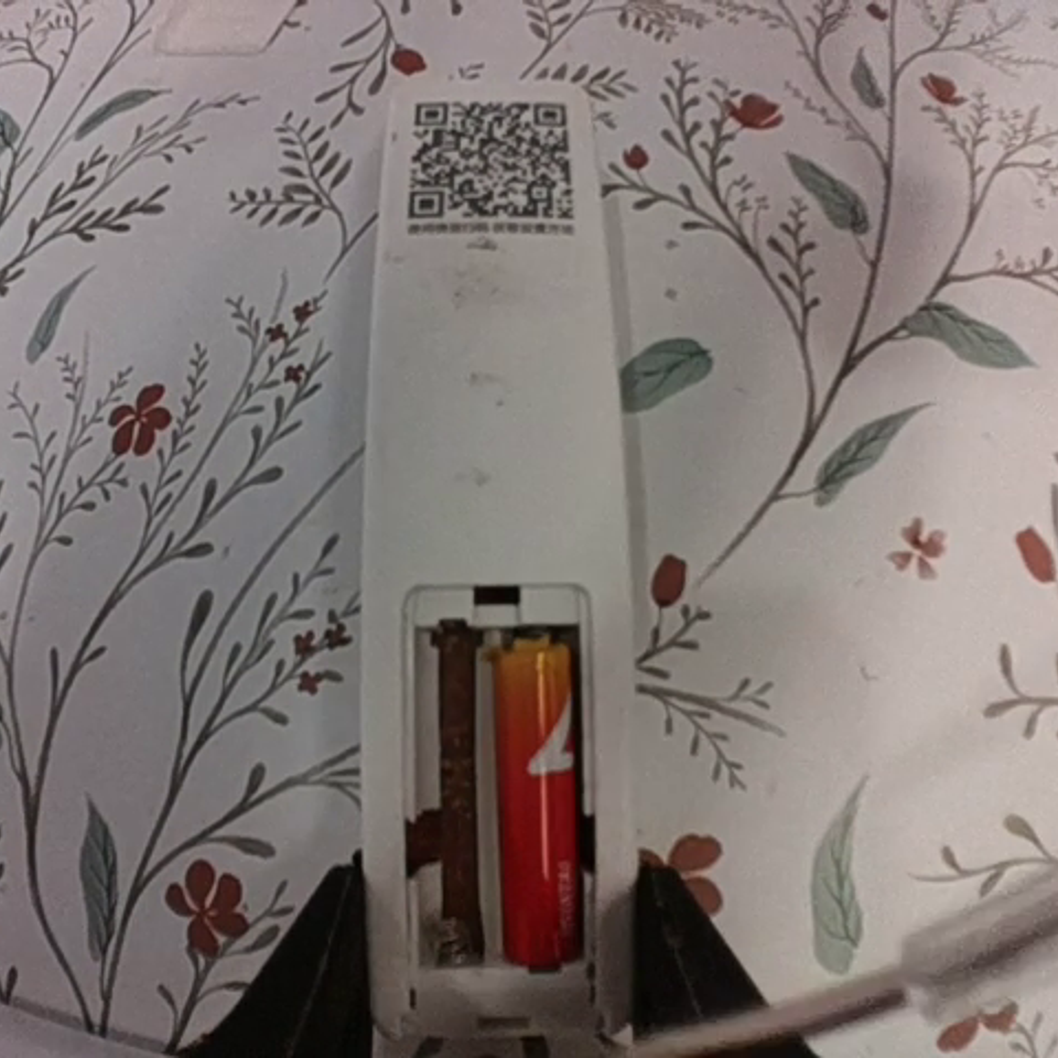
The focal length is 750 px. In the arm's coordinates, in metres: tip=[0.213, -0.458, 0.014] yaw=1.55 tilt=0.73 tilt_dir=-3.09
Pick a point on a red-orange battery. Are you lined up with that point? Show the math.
Red-orange battery: pixel (536, 772)
Spot straight below the gripper: (501, 900)
Offset right in the image ≈ 0.006 m
Offset up in the image ≈ 0.019 m
Image right, in the arm's axes = (cos(yaw), sin(yaw)) = (cos(1.55), sin(1.55)) = (0.021, 1.000)
Image up, in the arm's axes = (-sin(yaw), cos(yaw)) = (-1.000, 0.021)
Move = offset right × image right + offset up × image up = 0.006 × (0.021, 1.000) + 0.019 × (-1.000, 0.021) = (-0.019, 0.006) m
Target = tip + move = (0.213, -0.458) + (-0.019, 0.006) = (0.194, -0.452) m
Length of the move = √((-0.019)² + 0.006²) = 0.01992 m
Lined up (within 0.02 m)? 0.01992 < 0.02, so yes
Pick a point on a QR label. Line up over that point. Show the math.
QR label: pixel (492, 170)
Spot straight below the gripper: (501, 900)
Offset right in the image ≈ 0.000 m
Offset up in the image ≈ 0.106 m
Image right, in the arm's axes = (cos(yaw), sin(yaw)) = (cos(1.55), sin(1.55)) = (0.021, 1.000)
Image up, in the arm's axes = (-sin(yaw), cos(yaw)) = (-1.000, 0.021)
Move = offset right × image right + offset up × image up = 0.000 × (0.021, 1.000) + 0.106 × (-1.000, 0.021) = (-0.106, 0.002) m
Target = tip + move = (0.213, -0.458) + (-0.106, 0.002) = (0.107, -0.456) m
Length of the move = √((-0.106)² + 0.002²) = 0.106 m
Lined up before the move (within 0.02 m)? 0.106 ≥ 0.02, so no
